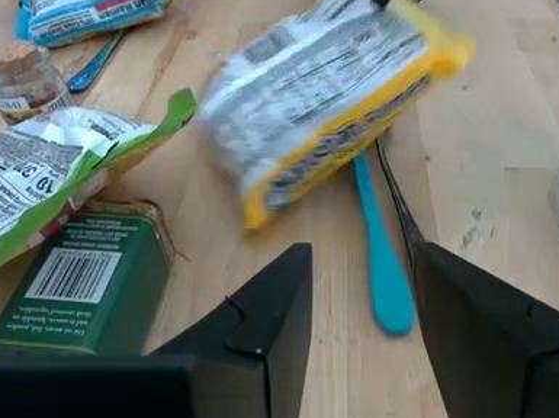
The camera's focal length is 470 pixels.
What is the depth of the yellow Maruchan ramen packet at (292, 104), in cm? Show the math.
Real size ≈ 13.1 cm
Edge pixels: (222, 162), (416, 4)
Size in the image = √((416 - 222)² + (162 - 4)²) = 250 px
Distance from the camera = focal length · real size / size in the image = 470 · 13.1 / 250 = 24.6 cm
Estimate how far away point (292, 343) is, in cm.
7.4
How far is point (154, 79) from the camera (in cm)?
35.5
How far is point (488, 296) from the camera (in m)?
0.08
